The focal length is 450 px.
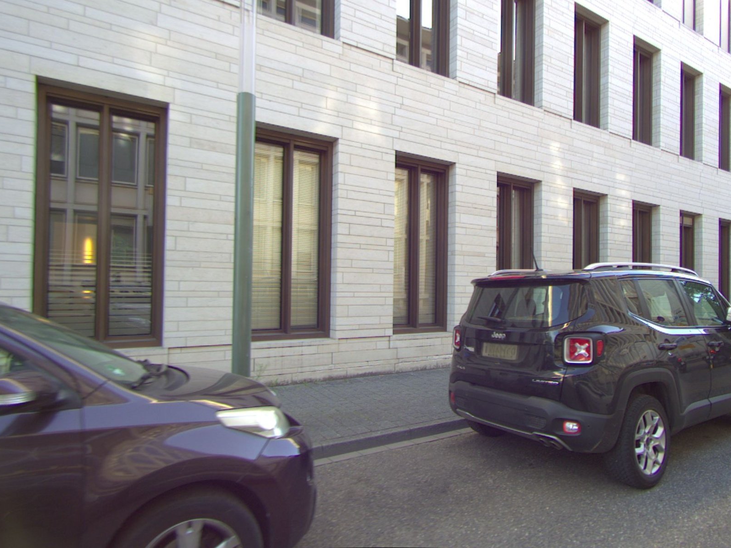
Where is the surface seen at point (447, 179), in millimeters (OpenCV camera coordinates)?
(1530, -1691, 8340)

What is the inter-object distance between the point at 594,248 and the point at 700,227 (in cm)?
514

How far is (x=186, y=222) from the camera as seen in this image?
5.97m

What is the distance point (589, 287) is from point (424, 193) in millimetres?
5316

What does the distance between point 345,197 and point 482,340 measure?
13.0ft

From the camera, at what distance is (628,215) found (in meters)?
11.2

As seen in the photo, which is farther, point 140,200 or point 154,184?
point 140,200

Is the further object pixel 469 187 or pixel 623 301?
pixel 469 187

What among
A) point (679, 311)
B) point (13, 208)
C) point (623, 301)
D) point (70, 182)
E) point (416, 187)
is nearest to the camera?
point (623, 301)

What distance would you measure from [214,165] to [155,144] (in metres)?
0.78

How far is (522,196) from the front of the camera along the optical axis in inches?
380

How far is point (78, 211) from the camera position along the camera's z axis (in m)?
9.92

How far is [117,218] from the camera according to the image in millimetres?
10891

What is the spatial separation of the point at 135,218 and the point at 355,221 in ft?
20.4

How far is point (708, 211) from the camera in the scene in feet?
43.7

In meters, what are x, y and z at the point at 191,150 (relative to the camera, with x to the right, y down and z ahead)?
(-2.26, -1.54, 6.01)

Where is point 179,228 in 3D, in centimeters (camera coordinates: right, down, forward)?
(-238, -57, 592)

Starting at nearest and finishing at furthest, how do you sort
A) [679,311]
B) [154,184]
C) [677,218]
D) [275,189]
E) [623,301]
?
[623,301], [679,311], [154,184], [275,189], [677,218]

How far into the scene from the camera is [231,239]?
4.38m

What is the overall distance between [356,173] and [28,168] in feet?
13.6

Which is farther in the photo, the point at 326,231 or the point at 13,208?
the point at 326,231

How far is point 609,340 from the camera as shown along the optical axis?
3241mm

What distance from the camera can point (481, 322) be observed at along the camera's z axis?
12.8ft
